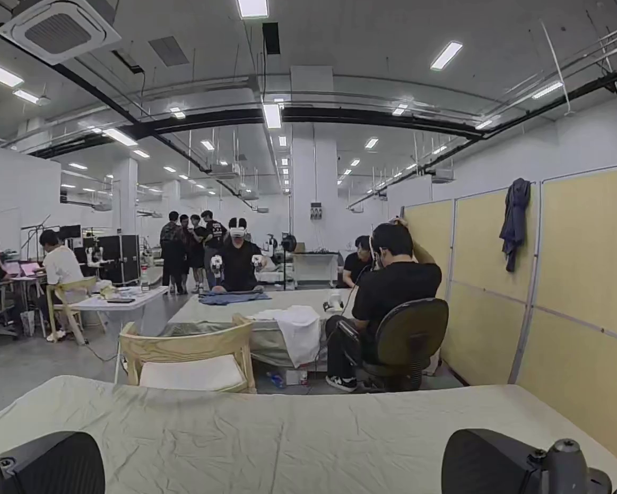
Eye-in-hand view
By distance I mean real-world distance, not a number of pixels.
| pixel <261, 301> / pixel <202, 369> distance | 131 cm |
| distance pixel <442, 85> to pixel <184, 432> | 888 cm |
| measured distance pixel <50, 152> to pixel <486, 359> | 922 cm |
| pixel <202, 369> observed depth | 124 cm |
| pixel <241, 170> camera range | 808 cm |
| further back: pixel <486, 359> or pixel <50, 152> | pixel <50, 152> |
| pixel <442, 85> camera distance | 694 cm |
